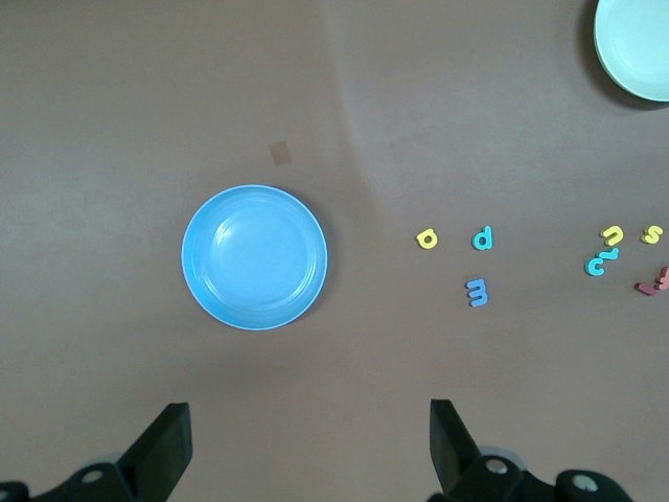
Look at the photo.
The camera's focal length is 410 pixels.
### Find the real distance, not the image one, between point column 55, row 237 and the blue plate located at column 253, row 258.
The distance is about 0.286 m.

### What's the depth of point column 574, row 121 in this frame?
Close to 0.546 m.

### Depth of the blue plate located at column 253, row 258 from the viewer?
Around 0.567 m.

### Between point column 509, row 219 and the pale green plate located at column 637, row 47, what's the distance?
It's about 0.273 m.

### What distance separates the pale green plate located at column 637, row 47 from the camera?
I'd say 0.529 m.

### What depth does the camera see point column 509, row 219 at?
Close to 0.560 m.

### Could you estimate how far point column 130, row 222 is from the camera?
About 0.570 m from the camera.

